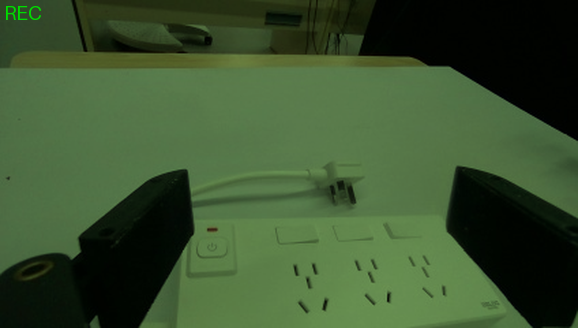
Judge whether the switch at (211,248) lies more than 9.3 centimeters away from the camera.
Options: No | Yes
Yes
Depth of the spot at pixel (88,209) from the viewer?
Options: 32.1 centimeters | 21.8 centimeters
21.8 centimeters
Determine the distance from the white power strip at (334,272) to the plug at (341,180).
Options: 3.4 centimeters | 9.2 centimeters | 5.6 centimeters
9.2 centimeters
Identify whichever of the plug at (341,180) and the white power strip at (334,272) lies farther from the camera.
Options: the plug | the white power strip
the plug
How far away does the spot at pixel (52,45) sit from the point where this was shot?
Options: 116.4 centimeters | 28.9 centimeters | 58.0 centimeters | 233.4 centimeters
116.4 centimeters
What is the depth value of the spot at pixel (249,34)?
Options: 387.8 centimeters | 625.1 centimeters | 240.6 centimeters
240.6 centimeters
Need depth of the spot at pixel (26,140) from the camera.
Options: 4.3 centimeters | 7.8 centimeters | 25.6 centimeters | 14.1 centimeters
25.6 centimeters
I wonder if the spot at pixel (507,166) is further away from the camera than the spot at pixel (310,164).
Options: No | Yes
Yes
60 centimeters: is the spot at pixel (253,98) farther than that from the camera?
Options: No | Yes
No
